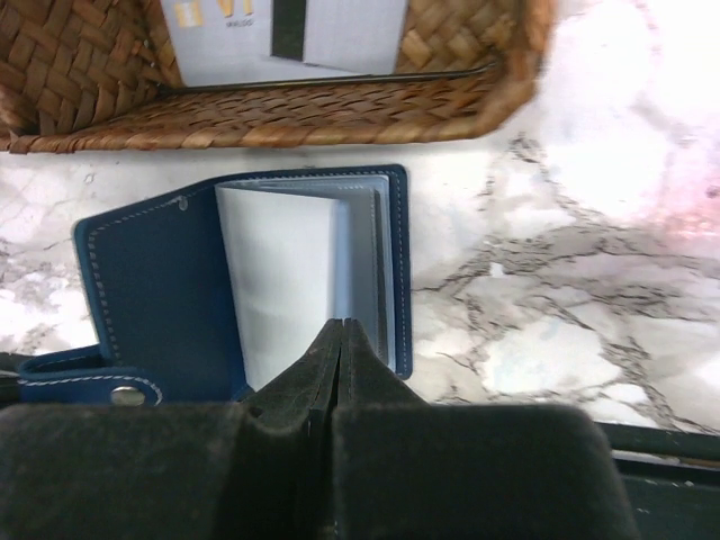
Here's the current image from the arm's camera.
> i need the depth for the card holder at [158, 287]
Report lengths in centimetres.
Relative to the camera, the card holder at [158, 287] sits at a depth of 15.1 cm.
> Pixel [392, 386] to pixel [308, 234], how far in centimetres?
Measured point to point, pixel [392, 386] and pixel [308, 234] are 9.6 cm apart.
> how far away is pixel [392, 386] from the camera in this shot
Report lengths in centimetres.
Along the camera's viewing axis, pixel [392, 386] is 8.9 cm out.
